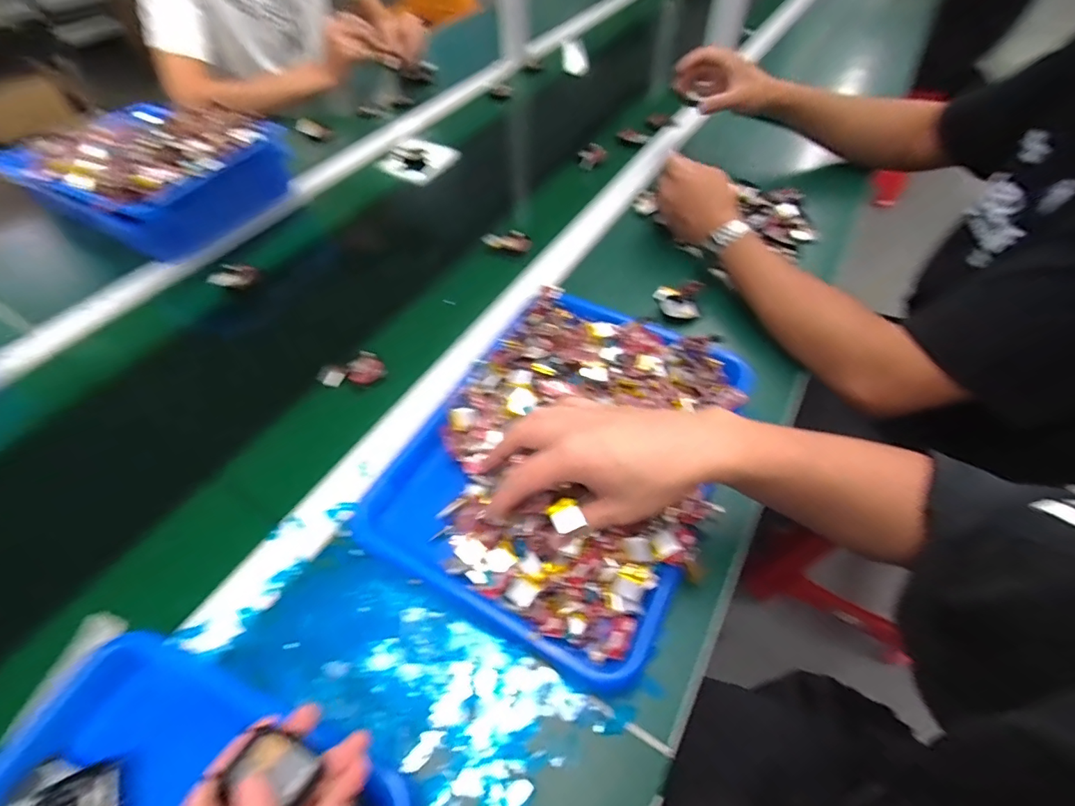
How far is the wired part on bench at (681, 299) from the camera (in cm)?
56.8
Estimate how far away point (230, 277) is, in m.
0.606
